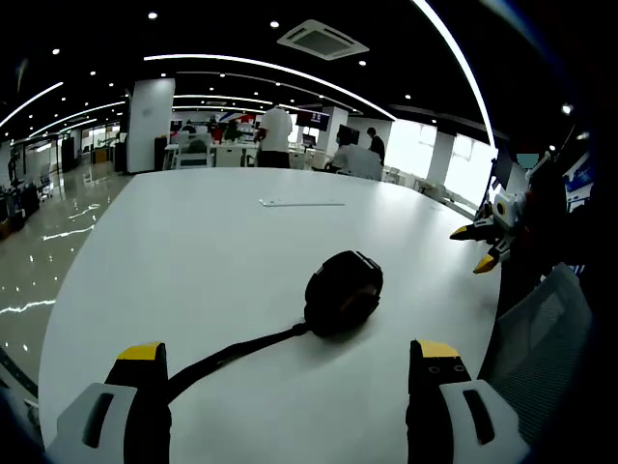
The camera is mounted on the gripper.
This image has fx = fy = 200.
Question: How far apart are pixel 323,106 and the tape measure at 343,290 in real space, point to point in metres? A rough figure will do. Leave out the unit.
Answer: 8.0

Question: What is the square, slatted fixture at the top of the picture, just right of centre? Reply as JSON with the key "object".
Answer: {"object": "ceiling air vent"}

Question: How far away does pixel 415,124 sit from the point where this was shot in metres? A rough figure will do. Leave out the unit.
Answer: 4.9

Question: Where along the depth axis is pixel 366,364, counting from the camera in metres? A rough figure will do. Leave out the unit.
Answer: 0.2

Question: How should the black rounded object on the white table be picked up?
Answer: Grip its thick rounded body from both sides and lift gently, letting the long tail trail freely.

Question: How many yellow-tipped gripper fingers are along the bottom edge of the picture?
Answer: Two fingers

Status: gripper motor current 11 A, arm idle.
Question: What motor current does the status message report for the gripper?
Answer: The gripper motor current is reported as 11 A.

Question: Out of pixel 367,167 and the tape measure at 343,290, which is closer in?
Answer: tape measure at 343,290

